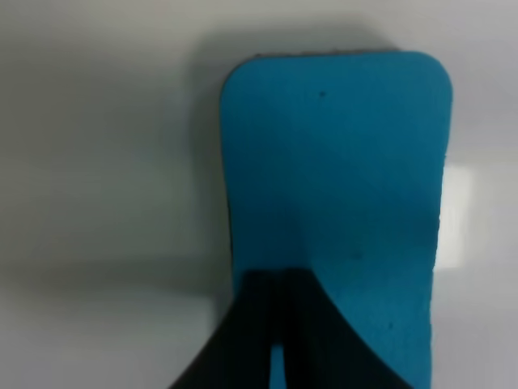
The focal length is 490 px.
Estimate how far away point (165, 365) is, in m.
0.129
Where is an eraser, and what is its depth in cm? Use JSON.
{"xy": [339, 161], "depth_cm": 10.9}
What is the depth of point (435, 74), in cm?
10.5
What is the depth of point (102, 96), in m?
0.110
